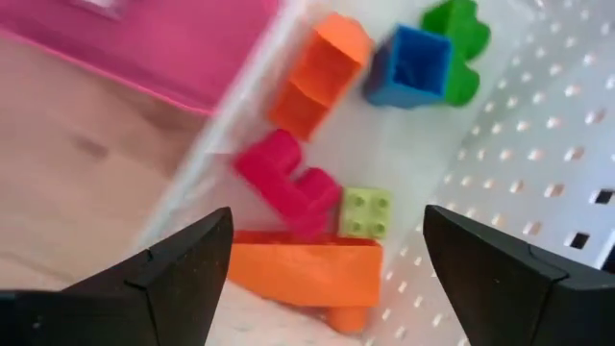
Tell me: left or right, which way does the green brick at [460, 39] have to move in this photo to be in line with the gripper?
left
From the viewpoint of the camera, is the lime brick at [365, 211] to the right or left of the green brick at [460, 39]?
left
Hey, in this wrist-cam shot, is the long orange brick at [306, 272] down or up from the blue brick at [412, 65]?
down
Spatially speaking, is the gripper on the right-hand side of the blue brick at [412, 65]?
no
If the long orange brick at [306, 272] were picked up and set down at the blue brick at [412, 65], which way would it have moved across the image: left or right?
right
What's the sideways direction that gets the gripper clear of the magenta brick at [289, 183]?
right
